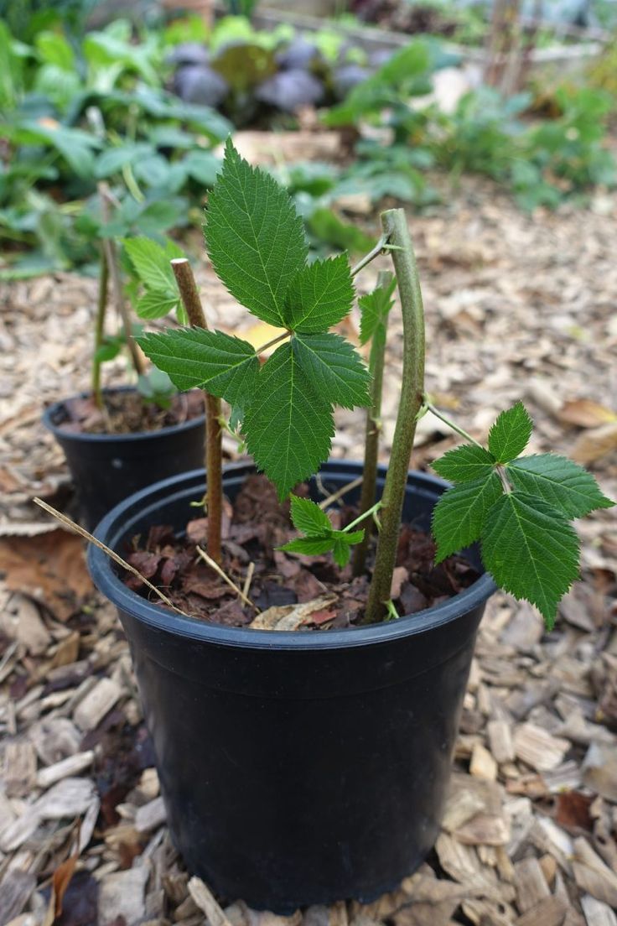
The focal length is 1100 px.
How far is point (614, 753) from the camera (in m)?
0.703
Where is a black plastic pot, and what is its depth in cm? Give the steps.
Location: (296, 725)
Endpoints: (159, 484), (392, 884)
Size in pixels = √((392 − 159)² + (884 − 484)²) = 463 px
True size ≈ 23.1 cm
Depth = focal length × true size / size in pixels = 1100 × 23.1 / 463 = 54.9 cm
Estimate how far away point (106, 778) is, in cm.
69.5
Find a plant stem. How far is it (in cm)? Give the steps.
Location: (405, 409)
Endpoints: (377, 621), (402, 210)
Size in pixels = √((402 − 377)² + (621 − 210)²) = 412 px
True size ≈ 18.6 cm
Depth = focal length × true size / size in pixels = 1100 × 18.6 / 412 = 49.7 cm
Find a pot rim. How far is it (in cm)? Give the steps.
Location: (257, 635)
Endpoints: (88, 566), (479, 605)
Size in pixels = √((479 − 88)² + (605 − 566)²) = 393 px
True size ≈ 18.0 cm
Depth = focal length × true size / size in pixels = 1100 × 18.0 / 393 = 50.4 cm
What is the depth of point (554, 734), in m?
0.732
